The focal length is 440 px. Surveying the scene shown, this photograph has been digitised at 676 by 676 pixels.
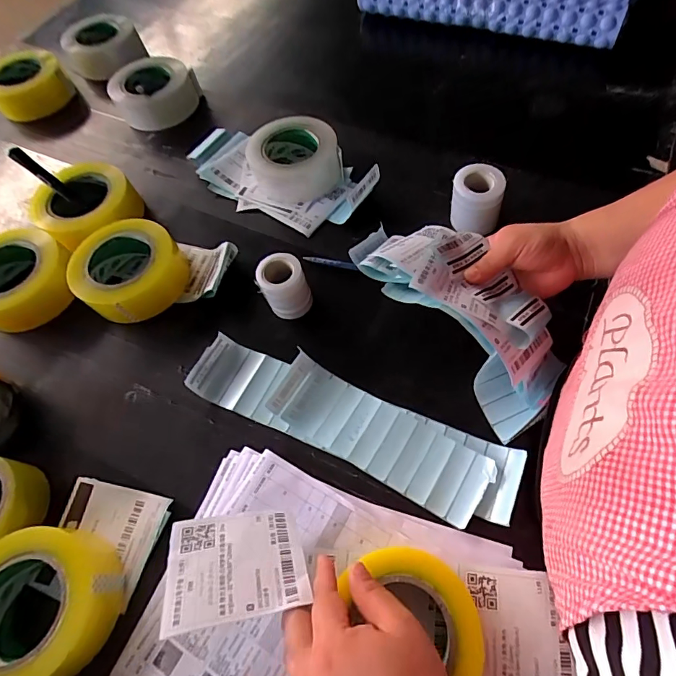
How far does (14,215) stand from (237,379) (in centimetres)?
44.7

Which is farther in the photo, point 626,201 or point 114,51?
point 114,51

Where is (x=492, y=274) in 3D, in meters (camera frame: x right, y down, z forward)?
(0.157, -0.064, 0.432)

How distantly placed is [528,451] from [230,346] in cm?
33.9

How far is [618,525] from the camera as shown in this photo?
201 mm

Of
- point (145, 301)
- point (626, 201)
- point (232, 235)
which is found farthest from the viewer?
point (232, 235)

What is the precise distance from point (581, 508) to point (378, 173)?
47.1 cm

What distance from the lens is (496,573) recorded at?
37.7 cm

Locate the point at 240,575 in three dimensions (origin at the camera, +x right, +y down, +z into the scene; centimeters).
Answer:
(-7.1, 17.9, 34.8)

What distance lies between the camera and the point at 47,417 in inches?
20.96

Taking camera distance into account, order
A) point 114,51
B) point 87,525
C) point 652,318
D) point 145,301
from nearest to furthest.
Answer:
point 652,318 → point 87,525 → point 145,301 → point 114,51

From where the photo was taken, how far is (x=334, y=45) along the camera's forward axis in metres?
0.792

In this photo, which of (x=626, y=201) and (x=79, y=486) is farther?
(x=79, y=486)

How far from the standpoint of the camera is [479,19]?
749 mm

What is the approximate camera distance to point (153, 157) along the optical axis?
71.4 centimetres

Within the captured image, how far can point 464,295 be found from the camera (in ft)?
1.378

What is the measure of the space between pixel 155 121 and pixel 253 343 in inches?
17.25

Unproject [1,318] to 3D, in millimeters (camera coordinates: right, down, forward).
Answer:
(-389, -23, 571)

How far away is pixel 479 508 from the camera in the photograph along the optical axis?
15.81 inches

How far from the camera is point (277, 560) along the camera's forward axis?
0.362 meters

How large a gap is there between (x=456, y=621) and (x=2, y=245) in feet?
2.133

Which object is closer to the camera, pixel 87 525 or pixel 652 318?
pixel 652 318

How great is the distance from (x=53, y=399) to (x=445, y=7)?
84.5 centimetres
